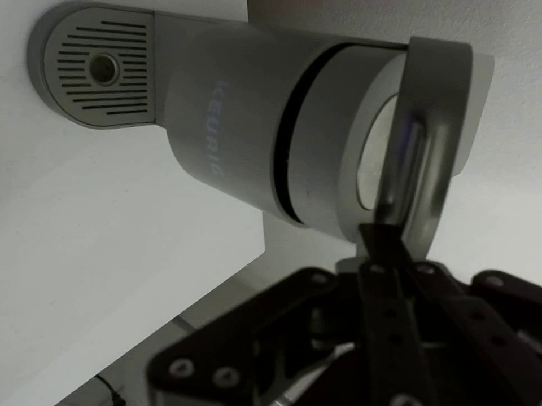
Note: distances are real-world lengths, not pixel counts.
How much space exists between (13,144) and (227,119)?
0.841 ft

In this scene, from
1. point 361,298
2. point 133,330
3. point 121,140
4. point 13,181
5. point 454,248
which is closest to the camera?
point 361,298

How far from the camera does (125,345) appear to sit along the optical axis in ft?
1.849

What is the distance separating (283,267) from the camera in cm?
104.0

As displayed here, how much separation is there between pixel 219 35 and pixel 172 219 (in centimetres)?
33.3

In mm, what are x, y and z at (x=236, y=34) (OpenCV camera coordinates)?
(-19, -94, 233)

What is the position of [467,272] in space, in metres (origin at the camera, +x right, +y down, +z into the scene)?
(0.339, 0.120, 0.687)

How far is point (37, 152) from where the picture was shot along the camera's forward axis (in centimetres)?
39.3

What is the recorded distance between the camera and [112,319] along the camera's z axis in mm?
527

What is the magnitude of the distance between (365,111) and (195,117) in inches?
3.67

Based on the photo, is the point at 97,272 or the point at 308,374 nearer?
the point at 308,374

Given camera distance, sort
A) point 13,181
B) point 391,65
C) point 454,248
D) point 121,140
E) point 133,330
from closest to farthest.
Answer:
point 391,65, point 13,181, point 121,140, point 133,330, point 454,248

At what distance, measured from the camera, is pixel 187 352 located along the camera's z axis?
9.1 cm

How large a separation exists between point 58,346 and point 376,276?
0.472 meters

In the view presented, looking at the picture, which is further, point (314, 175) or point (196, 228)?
point (196, 228)

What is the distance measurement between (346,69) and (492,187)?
50.9cm

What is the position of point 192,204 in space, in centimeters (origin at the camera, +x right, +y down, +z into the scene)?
(-10.1, 0.2, 55.1)

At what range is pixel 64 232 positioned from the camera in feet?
1.438

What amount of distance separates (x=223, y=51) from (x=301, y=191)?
89mm

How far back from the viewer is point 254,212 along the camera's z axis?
2.132 ft

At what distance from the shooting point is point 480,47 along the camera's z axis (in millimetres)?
538

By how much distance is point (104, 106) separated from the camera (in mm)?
393

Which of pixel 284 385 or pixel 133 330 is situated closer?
pixel 284 385
